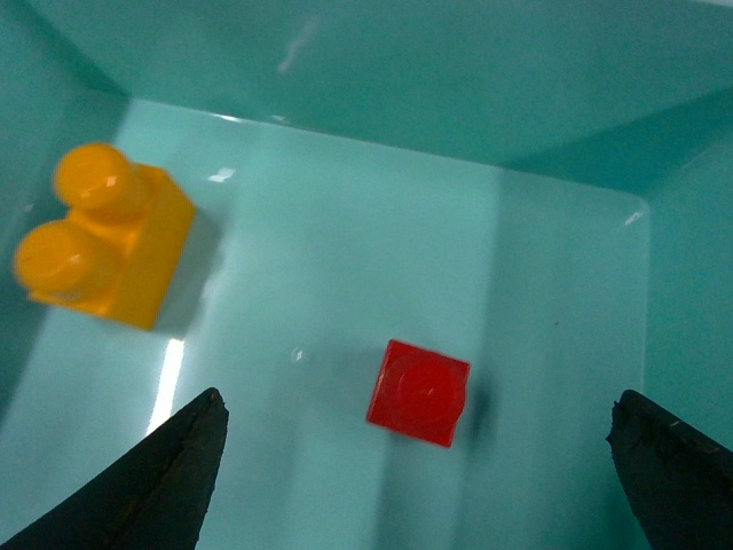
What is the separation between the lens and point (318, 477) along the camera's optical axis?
18.5 centimetres

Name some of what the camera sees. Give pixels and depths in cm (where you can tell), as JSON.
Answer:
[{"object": "red block", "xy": [419, 394], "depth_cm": 14.1}, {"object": "blue box", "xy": [378, 70]}]

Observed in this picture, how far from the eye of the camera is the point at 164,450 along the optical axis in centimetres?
7.7

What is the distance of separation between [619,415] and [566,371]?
10.4 cm

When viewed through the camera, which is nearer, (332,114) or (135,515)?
(135,515)

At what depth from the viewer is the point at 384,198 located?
21.5 cm

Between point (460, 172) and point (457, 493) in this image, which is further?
point (460, 172)

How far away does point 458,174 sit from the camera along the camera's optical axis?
21.8cm

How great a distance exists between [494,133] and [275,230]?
10.6cm

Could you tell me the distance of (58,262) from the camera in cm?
14.9

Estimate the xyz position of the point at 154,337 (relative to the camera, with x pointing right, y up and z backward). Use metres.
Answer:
(-0.094, -0.022, -0.199)

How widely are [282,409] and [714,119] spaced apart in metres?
0.198

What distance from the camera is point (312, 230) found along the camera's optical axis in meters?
0.211

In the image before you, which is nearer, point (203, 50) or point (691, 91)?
point (691, 91)

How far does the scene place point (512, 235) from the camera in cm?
21.1

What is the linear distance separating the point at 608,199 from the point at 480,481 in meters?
0.141

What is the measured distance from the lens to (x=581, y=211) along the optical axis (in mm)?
214

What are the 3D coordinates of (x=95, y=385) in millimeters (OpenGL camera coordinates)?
(-117, -41, -194)
